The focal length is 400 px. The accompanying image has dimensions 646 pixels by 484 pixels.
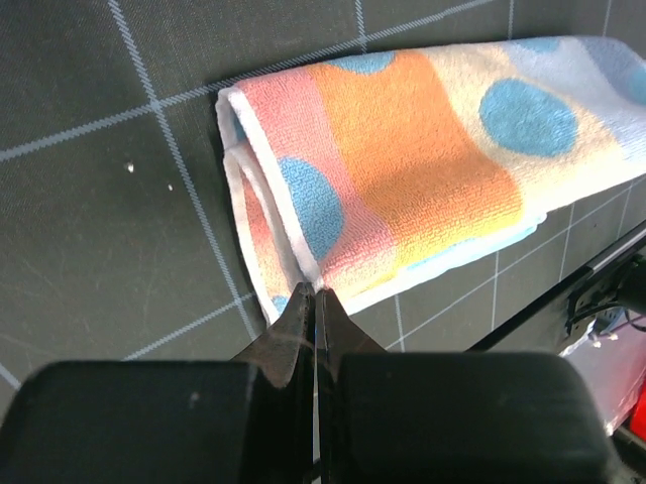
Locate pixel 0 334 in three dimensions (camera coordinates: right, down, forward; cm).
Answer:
(-13.5, 3.8, 16.4)

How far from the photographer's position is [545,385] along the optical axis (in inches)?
1.29

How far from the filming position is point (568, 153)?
0.19 m

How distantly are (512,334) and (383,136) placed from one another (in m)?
0.32

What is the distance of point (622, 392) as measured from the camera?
74.4 cm

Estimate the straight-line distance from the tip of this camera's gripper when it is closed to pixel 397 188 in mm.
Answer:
56

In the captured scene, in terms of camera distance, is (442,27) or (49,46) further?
(442,27)

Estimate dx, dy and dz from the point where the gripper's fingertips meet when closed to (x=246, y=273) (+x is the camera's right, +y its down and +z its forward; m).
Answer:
(-0.038, -0.002, 0.066)

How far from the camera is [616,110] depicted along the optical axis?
0.674ft

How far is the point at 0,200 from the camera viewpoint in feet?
0.48

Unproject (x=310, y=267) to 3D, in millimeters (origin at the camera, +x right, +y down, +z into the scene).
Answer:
(-5, 8, 143)

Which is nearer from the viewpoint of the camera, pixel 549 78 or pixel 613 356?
pixel 549 78

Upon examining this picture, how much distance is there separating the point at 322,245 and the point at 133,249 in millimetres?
91

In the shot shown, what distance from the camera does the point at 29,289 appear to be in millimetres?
163

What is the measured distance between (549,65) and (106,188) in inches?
9.52

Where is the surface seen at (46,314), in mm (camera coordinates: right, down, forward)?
(-120, 30, 170)

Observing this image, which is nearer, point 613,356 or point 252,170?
point 252,170

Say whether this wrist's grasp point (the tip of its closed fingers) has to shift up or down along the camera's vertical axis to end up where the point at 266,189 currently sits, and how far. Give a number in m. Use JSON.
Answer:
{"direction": "up", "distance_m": 0.040}

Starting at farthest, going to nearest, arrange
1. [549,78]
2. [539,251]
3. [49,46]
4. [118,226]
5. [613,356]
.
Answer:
[613,356]
[539,251]
[549,78]
[118,226]
[49,46]

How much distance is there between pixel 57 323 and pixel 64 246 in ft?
0.12

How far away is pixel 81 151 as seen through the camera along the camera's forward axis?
15.3cm

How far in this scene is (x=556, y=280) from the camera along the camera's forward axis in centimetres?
41.9

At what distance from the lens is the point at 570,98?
0.20m

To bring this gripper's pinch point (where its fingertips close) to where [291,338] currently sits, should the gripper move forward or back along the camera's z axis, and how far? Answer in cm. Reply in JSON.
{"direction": "back", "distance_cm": 5.7}

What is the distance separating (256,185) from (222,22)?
68 millimetres

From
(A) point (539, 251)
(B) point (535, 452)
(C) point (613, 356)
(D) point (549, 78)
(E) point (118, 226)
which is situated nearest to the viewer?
(B) point (535, 452)

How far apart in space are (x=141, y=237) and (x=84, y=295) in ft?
0.12
